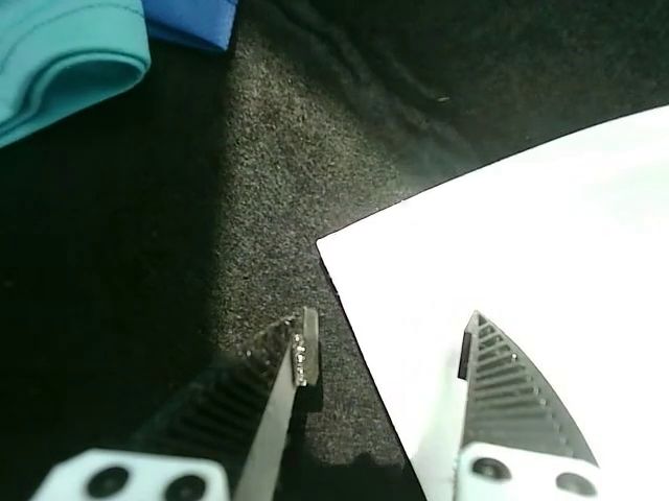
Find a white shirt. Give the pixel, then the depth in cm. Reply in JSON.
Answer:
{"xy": [544, 262], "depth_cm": 14.3}

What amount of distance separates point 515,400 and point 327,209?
0.085m

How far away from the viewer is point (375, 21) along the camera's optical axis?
0.487 feet

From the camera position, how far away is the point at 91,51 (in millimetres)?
139

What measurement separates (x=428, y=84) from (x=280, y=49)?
0.048 meters

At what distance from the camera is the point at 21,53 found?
13.9 centimetres

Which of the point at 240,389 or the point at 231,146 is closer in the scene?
the point at 240,389

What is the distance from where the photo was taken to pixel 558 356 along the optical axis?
0.141m

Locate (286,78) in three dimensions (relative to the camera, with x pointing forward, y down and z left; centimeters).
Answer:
(15.4, -5.4, 1.4)

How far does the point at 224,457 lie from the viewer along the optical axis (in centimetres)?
8.1

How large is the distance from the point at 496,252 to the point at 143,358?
0.126 metres

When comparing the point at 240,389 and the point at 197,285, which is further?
the point at 197,285

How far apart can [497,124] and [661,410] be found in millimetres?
103

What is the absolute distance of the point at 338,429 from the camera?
0.163 metres

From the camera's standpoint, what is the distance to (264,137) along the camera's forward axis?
6.19 inches

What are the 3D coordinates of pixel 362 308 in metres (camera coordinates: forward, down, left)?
(0.154, 0.021, -0.010)

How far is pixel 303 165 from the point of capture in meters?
0.156

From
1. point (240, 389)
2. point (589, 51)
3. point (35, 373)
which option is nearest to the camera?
point (240, 389)
